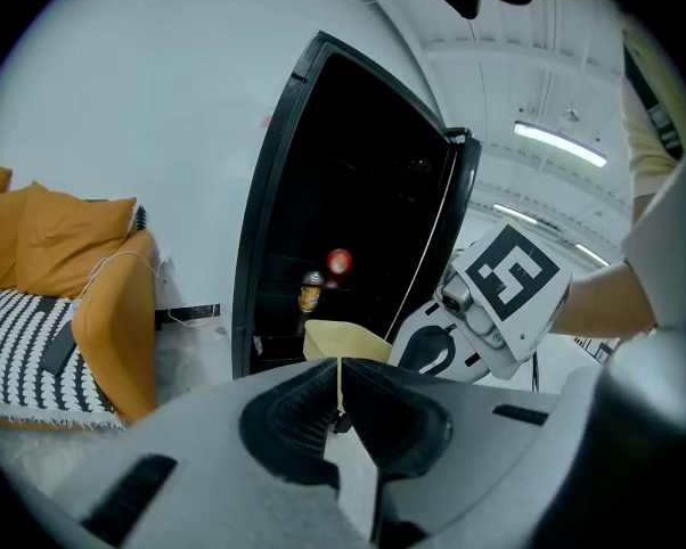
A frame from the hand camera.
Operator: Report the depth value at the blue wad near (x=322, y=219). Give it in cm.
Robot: Not visible
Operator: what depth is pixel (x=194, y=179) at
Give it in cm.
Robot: About 54.5 cm
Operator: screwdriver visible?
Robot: No
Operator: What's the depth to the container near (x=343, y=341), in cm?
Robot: About 28.9 cm
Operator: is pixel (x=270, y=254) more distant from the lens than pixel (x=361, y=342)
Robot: Yes
